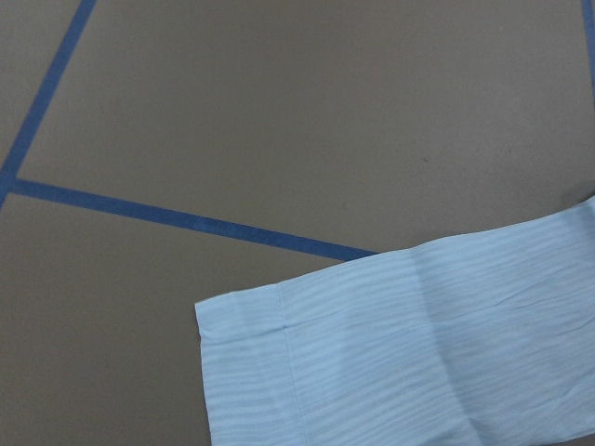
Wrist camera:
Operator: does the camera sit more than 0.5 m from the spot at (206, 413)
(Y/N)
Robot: N
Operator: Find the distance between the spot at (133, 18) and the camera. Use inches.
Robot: 12.3 in
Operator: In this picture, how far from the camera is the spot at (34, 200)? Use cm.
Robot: 25.5 cm
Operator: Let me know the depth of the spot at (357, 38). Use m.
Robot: 0.334 m
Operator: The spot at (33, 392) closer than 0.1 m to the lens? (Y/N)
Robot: N
